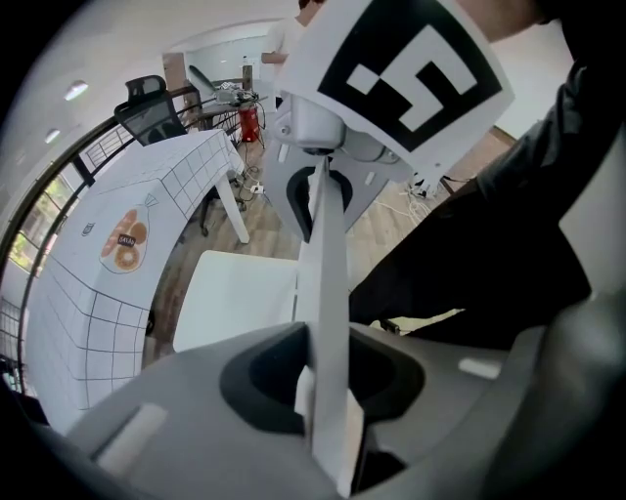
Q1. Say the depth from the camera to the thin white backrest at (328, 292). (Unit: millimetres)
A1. The thin white backrest at (328, 292) lies at roughly 93 millimetres from the camera.

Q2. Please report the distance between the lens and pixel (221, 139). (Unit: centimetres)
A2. Looking through the camera, pixel (221, 139) is about 44.2 centimetres away.

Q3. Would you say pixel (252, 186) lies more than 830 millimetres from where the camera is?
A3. yes

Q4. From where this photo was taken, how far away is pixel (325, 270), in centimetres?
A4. The z-distance from the camera to pixel (325, 270) is 9.7 centimetres.

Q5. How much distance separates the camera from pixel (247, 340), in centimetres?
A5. The estimated depth of pixel (247, 340) from the camera is 6.5 centimetres.

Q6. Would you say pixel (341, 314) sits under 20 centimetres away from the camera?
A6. yes

